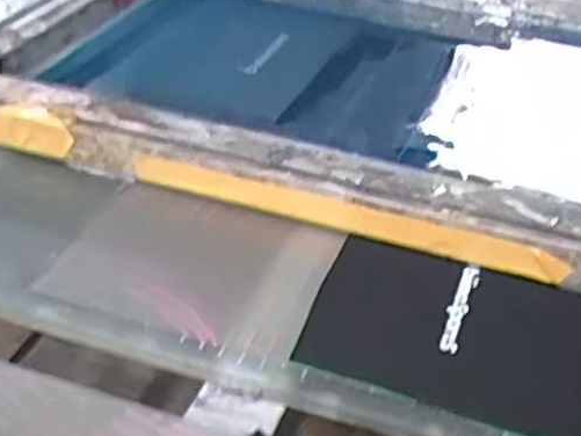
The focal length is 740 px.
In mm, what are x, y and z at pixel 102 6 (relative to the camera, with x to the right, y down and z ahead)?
(-141, -156, 590)

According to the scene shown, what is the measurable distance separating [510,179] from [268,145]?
0.147 meters

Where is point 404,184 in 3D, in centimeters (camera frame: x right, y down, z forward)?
(6.0, -1.6, 39.4)

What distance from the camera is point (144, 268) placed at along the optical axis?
1.211 feet

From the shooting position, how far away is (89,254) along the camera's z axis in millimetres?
374

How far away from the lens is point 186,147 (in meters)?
0.422

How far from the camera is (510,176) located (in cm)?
45.0

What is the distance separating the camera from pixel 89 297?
0.353 metres

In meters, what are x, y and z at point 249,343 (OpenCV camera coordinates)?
(-0.018, 0.058, 0.336)

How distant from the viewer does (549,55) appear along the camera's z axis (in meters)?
0.577

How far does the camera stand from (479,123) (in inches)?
19.90

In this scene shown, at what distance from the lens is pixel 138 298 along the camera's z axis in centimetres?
35.3

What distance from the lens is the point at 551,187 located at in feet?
1.460

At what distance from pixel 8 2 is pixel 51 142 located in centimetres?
23.2

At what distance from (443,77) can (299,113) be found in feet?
0.400

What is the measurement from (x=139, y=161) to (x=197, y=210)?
0.142 ft

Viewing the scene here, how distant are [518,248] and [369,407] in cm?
11.6
